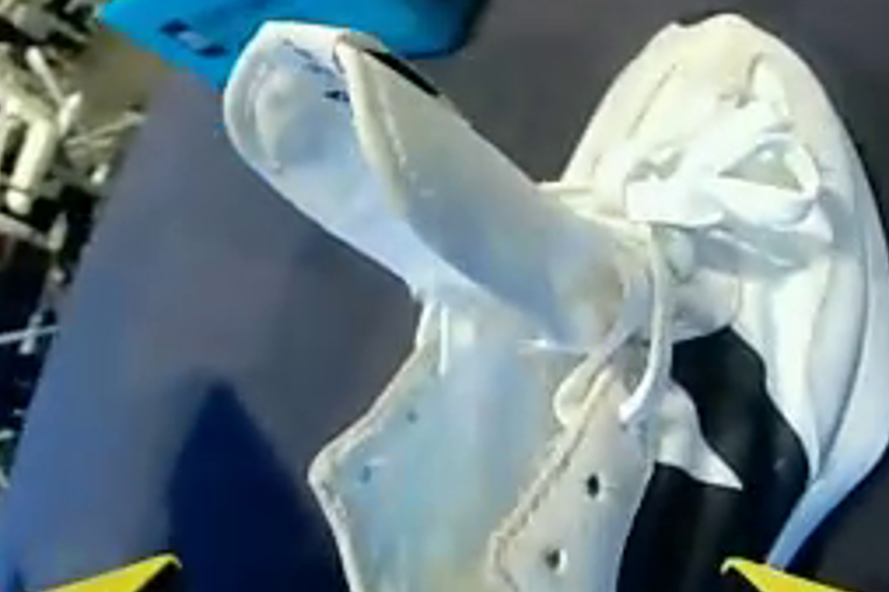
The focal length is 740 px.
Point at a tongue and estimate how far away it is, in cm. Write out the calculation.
Position in the image: (330, 117)
Opposite edges: (246, 52), (599, 334)
Size in the image = sqrt((599 - 246)**2 + (334 - 52)**2) = 452 px
Actual size ~ 8.9 cm
Distance = focal length * actual size / size in the image = 740 * 8.9 / 452 = 14.6 cm
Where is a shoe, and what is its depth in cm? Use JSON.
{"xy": [642, 390], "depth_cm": 14.3}
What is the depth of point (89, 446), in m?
0.613
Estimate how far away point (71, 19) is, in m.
5.283
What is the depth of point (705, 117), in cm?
18.0
